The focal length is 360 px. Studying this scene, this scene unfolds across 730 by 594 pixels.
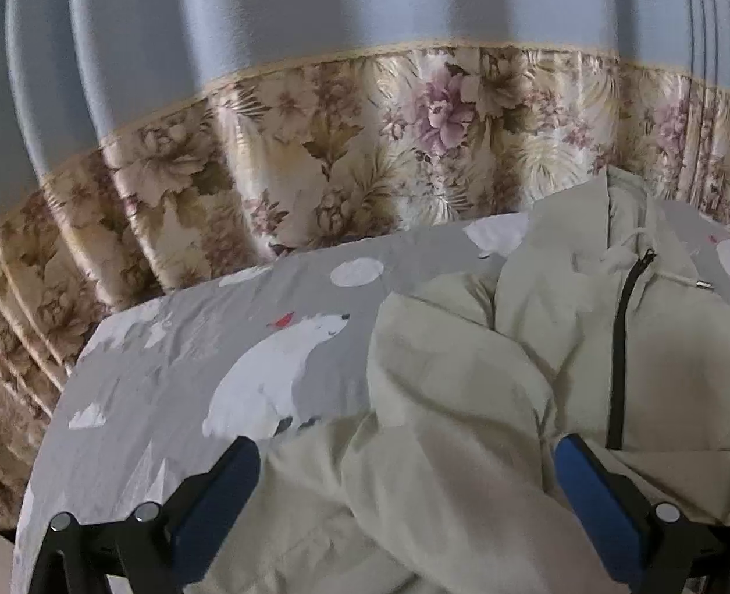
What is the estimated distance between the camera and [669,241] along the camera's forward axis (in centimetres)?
32.0

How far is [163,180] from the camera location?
1.419 feet

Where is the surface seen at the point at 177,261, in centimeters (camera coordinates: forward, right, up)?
(47.8, -28.0, 5.7)

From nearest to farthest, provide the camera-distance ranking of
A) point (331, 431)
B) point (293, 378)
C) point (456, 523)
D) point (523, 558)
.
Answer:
point (523, 558) < point (456, 523) < point (331, 431) < point (293, 378)

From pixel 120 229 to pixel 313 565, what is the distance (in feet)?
1.842

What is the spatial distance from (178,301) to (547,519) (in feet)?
1.552

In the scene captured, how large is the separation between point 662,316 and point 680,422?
0.333ft

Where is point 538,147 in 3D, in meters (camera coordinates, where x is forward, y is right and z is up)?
(0.505, 0.278, 0.255)

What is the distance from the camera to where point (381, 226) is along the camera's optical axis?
591 mm

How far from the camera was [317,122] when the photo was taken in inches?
17.13

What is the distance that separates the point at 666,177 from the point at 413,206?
1.560 feet

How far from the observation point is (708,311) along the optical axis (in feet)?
0.656

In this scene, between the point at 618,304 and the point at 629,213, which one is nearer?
the point at 618,304

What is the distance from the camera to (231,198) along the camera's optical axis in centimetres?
52.5

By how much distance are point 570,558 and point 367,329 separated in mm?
245

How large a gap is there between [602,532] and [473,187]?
0.496 m

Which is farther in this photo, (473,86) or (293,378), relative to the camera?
(473,86)

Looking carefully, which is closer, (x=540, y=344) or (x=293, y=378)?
(x=540, y=344)

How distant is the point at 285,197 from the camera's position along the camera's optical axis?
435 millimetres

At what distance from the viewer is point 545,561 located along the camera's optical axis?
0.109 m

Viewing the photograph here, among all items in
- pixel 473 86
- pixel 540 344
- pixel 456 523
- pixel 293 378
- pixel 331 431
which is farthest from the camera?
pixel 473 86

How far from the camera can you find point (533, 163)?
52.7cm

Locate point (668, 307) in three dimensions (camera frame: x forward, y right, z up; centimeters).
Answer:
(23.1, 26.4, -0.2)
